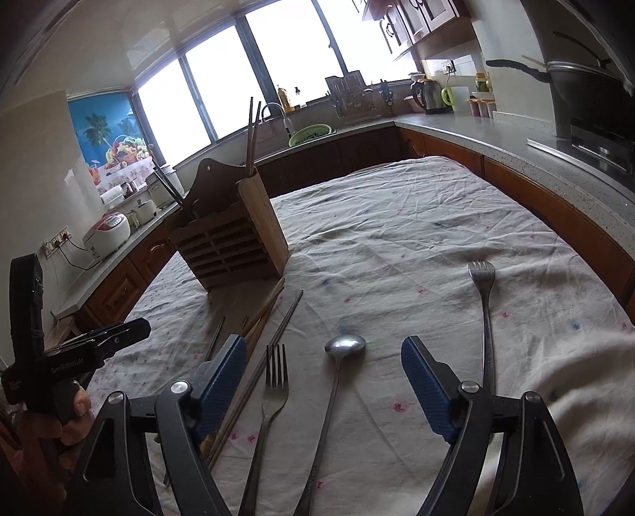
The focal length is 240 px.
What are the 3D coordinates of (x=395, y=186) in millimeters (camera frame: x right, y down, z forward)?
(146, -172, 456)

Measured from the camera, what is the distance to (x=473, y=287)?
20.4 cm

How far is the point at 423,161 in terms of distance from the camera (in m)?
0.530

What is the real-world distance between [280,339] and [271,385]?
0.179 feet

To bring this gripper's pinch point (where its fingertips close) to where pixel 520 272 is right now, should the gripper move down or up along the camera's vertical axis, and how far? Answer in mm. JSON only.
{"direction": "up", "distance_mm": 37}

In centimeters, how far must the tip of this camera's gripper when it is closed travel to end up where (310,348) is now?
9.6

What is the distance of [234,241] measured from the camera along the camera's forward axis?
11.87 inches

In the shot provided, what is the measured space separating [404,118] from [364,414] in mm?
1523

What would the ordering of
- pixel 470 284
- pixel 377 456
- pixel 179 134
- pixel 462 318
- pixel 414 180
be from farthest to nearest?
pixel 179 134 > pixel 414 180 > pixel 470 284 > pixel 462 318 > pixel 377 456

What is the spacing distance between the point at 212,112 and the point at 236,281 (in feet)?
7.447

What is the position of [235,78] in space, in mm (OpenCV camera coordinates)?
(-787, -1743, 1574)

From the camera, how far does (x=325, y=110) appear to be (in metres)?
1.578

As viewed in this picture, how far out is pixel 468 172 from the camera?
0.418 meters

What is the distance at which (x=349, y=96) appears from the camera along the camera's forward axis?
1386 millimetres

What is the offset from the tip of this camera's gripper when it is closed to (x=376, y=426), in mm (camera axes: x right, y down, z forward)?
(36, 69, 12)

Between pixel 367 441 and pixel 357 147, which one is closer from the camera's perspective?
pixel 367 441

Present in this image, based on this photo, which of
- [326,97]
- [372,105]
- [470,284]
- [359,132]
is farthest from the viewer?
[326,97]

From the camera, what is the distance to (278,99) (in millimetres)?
1684

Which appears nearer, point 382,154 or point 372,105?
point 382,154

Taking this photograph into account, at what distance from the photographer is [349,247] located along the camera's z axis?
33.2 centimetres

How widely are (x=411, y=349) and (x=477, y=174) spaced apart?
614mm

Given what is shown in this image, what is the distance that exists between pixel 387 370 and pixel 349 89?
5.956 feet

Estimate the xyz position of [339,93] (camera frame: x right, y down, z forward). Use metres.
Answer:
(0.120, -1.256, 1.384)

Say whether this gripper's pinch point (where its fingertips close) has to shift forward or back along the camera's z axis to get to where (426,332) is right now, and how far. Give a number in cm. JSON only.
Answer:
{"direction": "forward", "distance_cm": 6.0}

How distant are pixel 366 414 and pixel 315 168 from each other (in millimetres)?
1425

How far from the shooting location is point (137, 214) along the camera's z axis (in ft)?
4.129

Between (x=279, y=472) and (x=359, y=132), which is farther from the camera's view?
(x=359, y=132)
